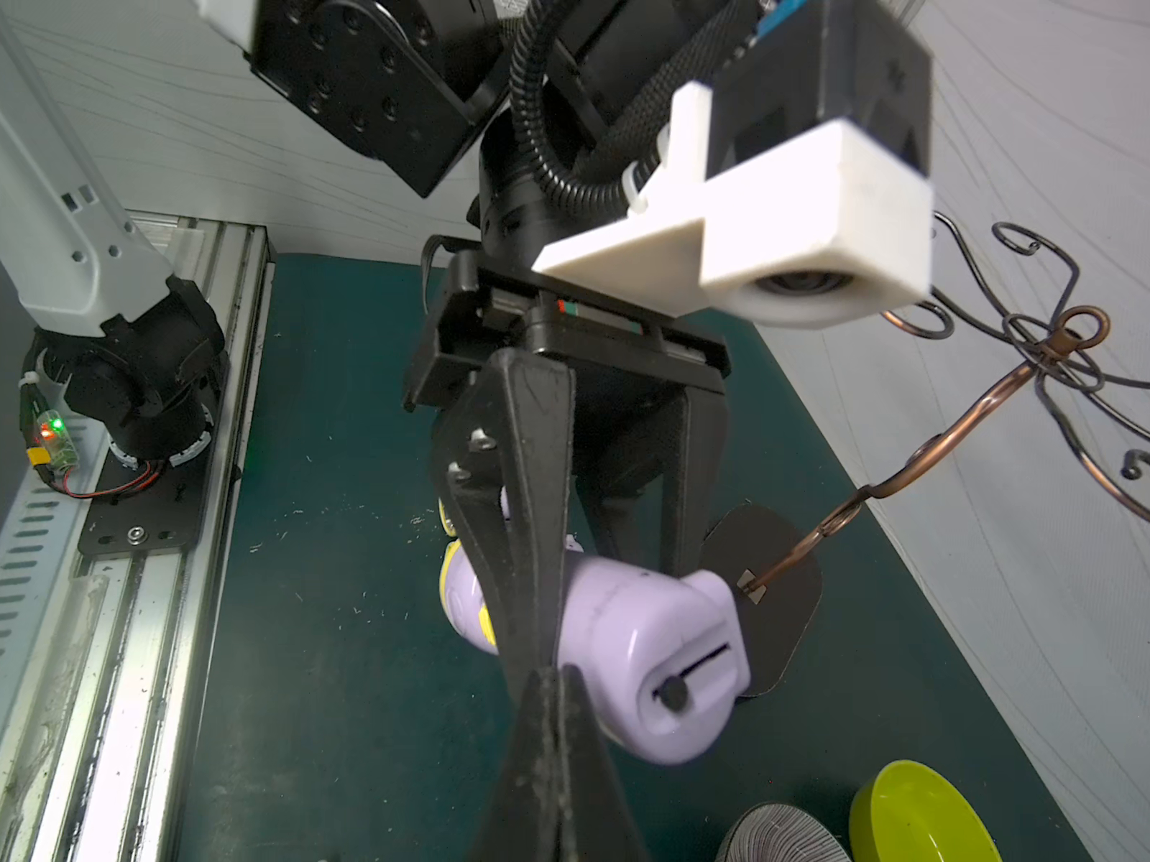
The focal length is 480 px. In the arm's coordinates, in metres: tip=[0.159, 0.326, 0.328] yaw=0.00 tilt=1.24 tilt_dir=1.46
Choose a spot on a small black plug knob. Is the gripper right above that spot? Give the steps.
Small black plug knob: at (670, 693)
Where the gripper would land: (403, 843)
Gap right in the picture ≈ 0.025 m
Gap up in the picture ≈ 0.002 m
Picture right, in the arm's axes = (cos(yaw), sin(yaw)) = (cos(0.00), sin(0.00)) = (1.000, 0.000)
Picture up, in the arm's axes = (-sin(yaw), cos(yaw)) = (0.000, 1.000)
Move = gap right · picture right + gap up · picture up = 0.025 · (1.000, 0.000) + 0.002 · (0.000, 1.000) = (0.025, 0.002) m
New position = tip + move = (0.159, 0.326) + (0.025, 0.002) = (0.184, 0.328) m
Distance to move = √(0.025² + 0.002²) = 0.025 m
Lined up (within 0.02 m)? 0.025 ≥ 0.02, so no
